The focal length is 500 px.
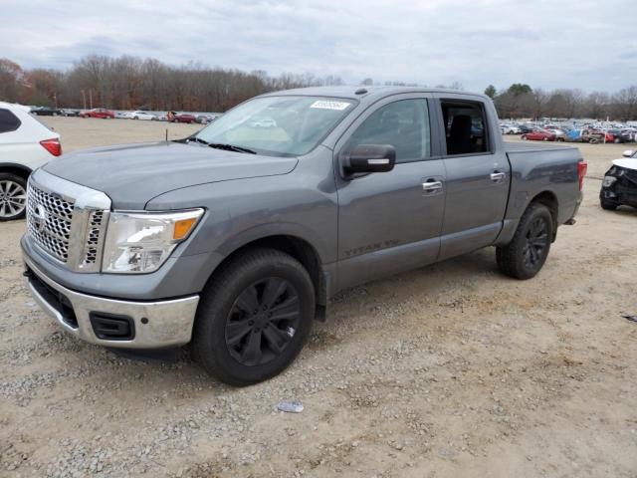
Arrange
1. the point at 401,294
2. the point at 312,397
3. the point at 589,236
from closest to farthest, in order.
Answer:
1. the point at 312,397
2. the point at 401,294
3. the point at 589,236

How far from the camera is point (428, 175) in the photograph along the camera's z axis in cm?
393

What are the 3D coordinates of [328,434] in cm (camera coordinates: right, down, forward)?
(6, 108, 277)

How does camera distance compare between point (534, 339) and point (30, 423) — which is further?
point (534, 339)

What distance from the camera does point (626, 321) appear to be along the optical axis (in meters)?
4.47

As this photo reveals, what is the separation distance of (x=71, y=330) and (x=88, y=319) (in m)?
0.20

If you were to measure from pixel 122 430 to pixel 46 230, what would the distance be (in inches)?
48.7

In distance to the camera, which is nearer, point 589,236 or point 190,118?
point 589,236

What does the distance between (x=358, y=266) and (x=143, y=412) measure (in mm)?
1685

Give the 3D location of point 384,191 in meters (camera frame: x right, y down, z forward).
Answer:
(0.47, -0.34, 3.60)

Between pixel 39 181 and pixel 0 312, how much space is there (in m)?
1.59

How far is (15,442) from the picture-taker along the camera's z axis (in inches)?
102

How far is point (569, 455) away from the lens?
2676 millimetres

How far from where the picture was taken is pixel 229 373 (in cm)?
300

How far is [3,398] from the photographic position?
296 cm

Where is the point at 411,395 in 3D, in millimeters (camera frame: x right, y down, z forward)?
(587, 988, 3168)

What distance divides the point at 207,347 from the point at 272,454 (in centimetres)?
68

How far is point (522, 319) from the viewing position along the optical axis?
14.5 feet

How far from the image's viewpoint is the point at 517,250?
5.15 meters

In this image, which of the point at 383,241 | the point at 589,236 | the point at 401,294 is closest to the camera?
the point at 383,241

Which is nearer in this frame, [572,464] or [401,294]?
[572,464]

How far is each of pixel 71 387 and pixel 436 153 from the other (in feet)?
10.3

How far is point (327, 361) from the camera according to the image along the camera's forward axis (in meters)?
3.52
